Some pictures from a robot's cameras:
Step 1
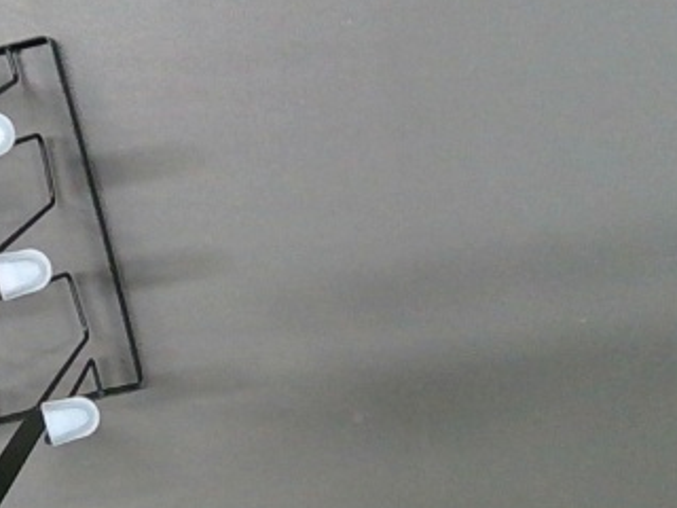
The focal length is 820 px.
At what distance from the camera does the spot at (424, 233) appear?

Approximately 0.524 meters

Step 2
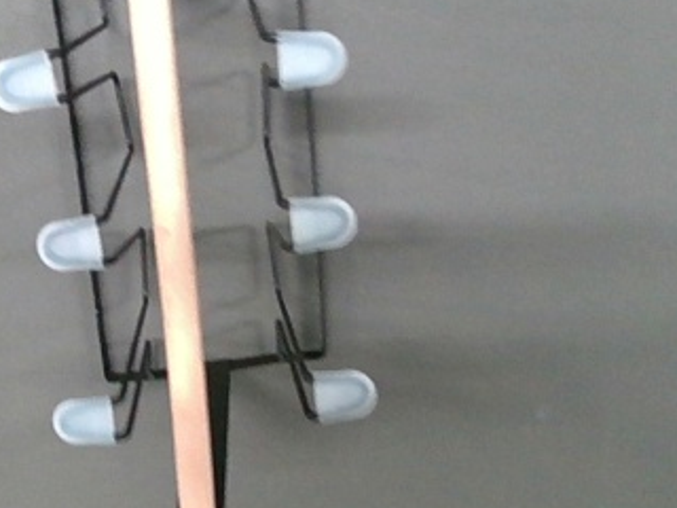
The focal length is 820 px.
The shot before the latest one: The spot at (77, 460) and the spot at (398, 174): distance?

Approximately 0.280 meters

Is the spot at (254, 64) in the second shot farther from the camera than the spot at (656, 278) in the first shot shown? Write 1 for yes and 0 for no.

0

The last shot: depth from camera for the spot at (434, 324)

Approximately 0.498 meters

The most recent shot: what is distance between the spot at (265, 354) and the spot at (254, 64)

Approximately 0.169 meters

